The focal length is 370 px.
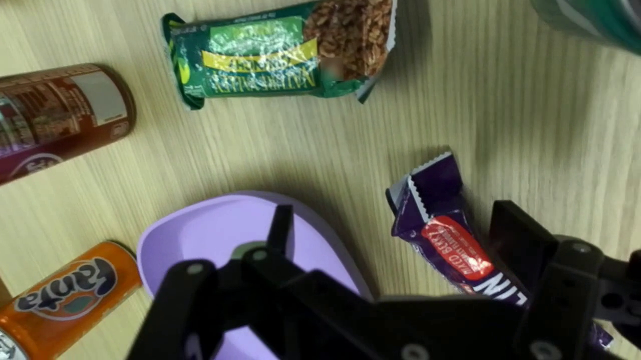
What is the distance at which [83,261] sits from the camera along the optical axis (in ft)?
1.015

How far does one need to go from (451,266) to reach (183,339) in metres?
0.143

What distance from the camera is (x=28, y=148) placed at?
0.657 feet

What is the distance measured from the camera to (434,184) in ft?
0.623

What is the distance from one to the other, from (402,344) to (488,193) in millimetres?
146

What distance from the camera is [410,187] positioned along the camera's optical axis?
18.7cm

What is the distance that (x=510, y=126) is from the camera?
177mm

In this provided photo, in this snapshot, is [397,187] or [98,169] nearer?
[397,187]

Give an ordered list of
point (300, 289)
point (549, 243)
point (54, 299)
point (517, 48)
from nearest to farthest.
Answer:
point (300, 289)
point (549, 243)
point (517, 48)
point (54, 299)

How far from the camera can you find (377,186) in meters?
0.217

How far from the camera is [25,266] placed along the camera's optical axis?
16.89 inches

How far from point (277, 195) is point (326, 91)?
0.247 feet

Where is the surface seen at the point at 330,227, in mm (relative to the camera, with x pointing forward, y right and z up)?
(230, 4, -32)

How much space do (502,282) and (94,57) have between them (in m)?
0.293

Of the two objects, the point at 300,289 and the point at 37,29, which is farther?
the point at 37,29

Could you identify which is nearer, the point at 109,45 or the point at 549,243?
the point at 549,243

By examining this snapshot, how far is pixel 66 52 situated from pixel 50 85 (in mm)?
67

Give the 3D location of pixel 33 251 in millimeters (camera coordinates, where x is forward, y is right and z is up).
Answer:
(406, -323, -85)

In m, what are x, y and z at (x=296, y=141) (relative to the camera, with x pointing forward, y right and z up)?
(0.225, -0.017, 0.021)

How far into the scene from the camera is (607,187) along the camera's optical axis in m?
0.173

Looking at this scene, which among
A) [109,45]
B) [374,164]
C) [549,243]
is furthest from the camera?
[109,45]

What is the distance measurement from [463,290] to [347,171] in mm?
91

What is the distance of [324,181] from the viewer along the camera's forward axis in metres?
0.229
